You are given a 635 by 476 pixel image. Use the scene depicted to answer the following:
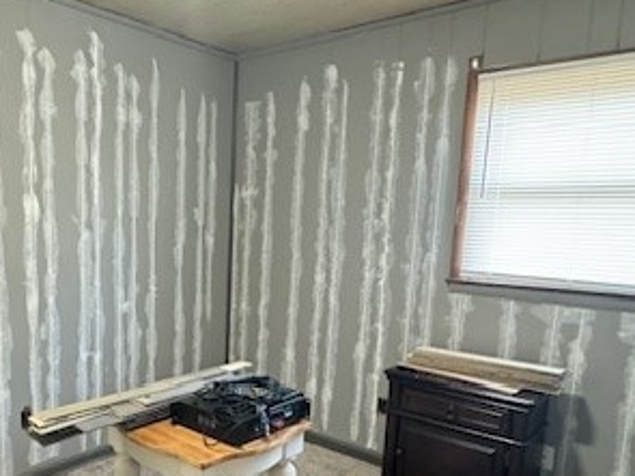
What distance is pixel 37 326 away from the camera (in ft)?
8.24

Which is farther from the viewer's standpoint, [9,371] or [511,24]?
[511,24]

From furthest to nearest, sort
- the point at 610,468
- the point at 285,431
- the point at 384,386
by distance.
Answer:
the point at 384,386 > the point at 610,468 > the point at 285,431

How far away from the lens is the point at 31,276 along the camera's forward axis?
8.14 ft

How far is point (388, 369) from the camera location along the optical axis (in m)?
2.98

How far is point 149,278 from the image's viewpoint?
316 cm

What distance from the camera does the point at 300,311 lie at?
3.54 m

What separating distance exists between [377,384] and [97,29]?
99.8 inches

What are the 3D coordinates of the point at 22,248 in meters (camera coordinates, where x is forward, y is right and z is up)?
(2.44, -1.47, -0.05)

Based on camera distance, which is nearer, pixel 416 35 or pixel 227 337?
pixel 416 35

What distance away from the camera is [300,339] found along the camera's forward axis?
3542 mm

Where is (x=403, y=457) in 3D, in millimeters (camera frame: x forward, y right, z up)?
(2749, 389, -1097)

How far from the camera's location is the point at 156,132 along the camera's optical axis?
3.17 metres

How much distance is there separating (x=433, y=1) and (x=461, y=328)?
65.2 inches

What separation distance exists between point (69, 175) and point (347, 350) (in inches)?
75.6

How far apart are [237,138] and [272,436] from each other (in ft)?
7.32

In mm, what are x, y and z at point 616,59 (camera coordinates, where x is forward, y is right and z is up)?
(2794, 1187, 723)

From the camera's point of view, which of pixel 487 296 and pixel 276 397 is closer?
pixel 276 397

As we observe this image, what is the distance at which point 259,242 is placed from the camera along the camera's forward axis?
12.1 feet

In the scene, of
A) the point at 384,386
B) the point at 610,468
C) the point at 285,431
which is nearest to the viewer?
the point at 285,431

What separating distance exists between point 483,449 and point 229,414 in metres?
1.20

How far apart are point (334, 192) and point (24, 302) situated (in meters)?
1.91

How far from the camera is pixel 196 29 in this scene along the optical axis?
3.23 metres
